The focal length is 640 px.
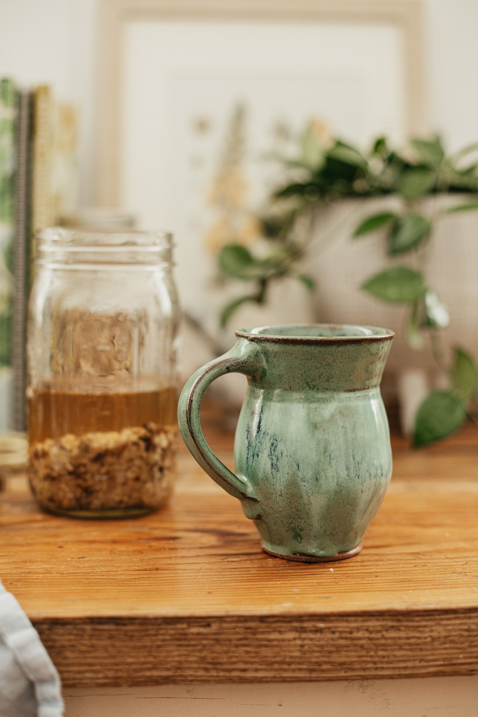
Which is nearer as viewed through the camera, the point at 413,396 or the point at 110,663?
the point at 110,663

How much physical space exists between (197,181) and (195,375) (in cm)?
54

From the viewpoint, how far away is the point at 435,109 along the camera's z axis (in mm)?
947

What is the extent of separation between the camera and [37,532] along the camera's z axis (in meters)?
0.48

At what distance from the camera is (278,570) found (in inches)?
15.9

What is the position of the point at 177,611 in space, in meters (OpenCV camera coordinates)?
(-0.03, 0.14, 0.34)

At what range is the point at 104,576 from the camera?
0.39m

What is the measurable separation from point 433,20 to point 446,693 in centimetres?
91

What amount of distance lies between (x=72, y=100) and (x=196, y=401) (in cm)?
63

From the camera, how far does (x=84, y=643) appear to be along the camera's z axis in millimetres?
339

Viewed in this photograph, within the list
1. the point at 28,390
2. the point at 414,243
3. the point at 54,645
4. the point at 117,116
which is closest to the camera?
the point at 54,645

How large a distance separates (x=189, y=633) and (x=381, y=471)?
158 millimetres

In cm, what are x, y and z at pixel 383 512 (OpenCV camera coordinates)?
(12, 13, 52)

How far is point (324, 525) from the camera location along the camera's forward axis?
0.41 meters

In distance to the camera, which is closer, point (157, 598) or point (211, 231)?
point (157, 598)

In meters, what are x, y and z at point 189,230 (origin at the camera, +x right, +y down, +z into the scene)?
(-0.07, -0.18, 0.89)

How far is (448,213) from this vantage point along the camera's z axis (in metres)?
0.67

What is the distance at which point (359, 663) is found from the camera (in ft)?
1.15

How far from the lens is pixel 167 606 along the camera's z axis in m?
0.35

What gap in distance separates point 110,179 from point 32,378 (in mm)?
435

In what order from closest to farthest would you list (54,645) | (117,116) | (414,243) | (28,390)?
1. (54,645)
2. (28,390)
3. (414,243)
4. (117,116)

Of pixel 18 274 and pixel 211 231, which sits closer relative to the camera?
pixel 18 274

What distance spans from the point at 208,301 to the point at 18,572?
54 cm
